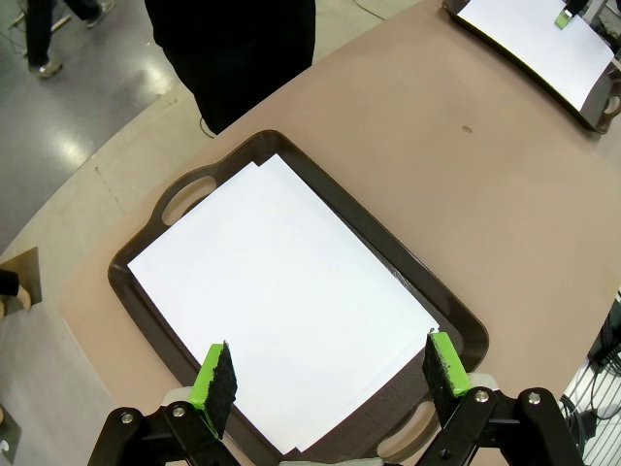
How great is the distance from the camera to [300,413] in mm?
365

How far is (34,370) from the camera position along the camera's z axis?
3.920 feet

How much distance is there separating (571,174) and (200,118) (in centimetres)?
154.2

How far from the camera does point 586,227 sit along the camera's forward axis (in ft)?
1.414

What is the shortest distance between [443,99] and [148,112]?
157.6cm

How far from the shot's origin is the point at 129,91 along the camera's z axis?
160.0 centimetres

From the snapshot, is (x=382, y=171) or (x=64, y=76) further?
(x=64, y=76)

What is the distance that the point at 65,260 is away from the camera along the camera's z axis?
135.4 centimetres

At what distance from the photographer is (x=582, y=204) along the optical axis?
1.448 feet

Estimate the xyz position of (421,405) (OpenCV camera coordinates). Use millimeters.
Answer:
(123, 182, 364)

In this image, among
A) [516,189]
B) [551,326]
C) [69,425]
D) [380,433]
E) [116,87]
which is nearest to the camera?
[380,433]

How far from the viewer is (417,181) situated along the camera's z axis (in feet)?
1.457

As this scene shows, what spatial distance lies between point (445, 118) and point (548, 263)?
25.9 cm

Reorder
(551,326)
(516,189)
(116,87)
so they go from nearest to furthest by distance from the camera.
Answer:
(551,326)
(516,189)
(116,87)

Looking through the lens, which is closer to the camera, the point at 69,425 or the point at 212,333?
the point at 212,333

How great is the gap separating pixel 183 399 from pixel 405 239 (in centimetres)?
36.2

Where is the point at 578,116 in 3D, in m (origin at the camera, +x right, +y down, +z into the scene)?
(0.468, -0.235, 0.464)

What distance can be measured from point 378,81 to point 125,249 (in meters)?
0.434

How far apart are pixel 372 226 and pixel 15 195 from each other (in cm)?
205.6

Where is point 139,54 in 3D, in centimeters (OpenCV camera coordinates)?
(-105.1, -115.4, 168.3)

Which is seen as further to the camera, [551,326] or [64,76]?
[64,76]

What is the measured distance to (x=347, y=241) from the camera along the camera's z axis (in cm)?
41.6

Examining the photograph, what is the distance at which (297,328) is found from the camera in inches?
15.35
